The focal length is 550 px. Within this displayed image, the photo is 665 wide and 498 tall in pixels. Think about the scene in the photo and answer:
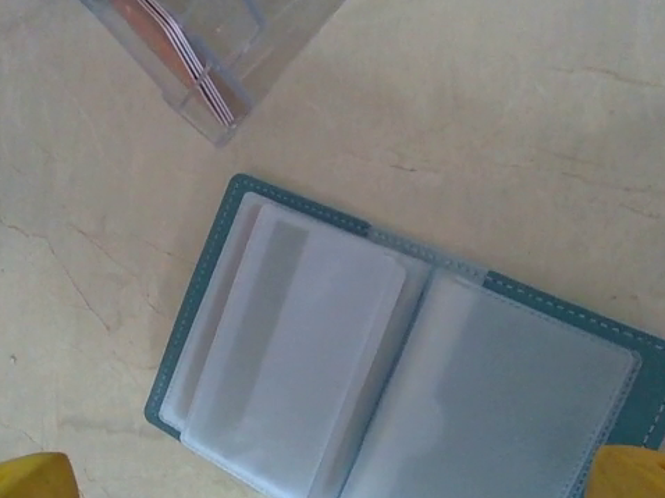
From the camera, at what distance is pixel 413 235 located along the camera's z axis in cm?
18.4

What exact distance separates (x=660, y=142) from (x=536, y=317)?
0.06 metres

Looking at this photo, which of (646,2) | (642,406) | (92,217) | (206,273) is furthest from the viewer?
(92,217)

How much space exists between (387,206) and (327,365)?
0.06 metres

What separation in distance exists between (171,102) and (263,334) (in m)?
0.11

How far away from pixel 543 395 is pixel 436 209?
66 millimetres

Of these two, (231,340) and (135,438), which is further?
(135,438)

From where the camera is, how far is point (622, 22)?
0.543 feet

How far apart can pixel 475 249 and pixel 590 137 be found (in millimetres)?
47

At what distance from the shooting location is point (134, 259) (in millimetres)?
230

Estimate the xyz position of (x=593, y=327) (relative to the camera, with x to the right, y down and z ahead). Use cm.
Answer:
(7.2, 2.2, 15.1)

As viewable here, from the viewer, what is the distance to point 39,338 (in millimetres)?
248

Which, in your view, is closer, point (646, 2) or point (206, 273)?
point (646, 2)

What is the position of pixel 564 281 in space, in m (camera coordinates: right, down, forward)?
(0.069, 0.010, 0.163)

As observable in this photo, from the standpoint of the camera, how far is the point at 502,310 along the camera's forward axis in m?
0.16

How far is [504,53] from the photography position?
0.18 meters

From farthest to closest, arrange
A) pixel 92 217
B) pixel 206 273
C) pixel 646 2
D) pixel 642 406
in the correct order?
pixel 92 217, pixel 206 273, pixel 646 2, pixel 642 406

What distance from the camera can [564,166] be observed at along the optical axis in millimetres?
167

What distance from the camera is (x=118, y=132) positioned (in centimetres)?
24.1

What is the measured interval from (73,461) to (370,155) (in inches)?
7.20

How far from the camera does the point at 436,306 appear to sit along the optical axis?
16.7cm

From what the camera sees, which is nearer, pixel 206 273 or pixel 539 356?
pixel 539 356

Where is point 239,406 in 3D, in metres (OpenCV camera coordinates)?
(-0.033, 0.056, 0.189)
